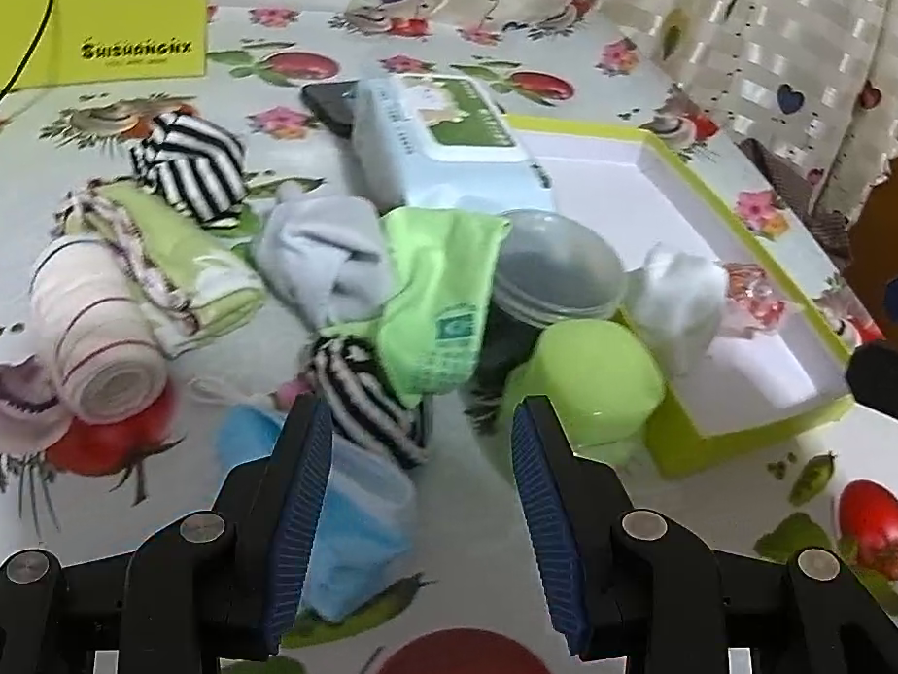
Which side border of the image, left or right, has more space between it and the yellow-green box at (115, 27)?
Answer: right
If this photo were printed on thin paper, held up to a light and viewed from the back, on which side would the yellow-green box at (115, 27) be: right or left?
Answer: right
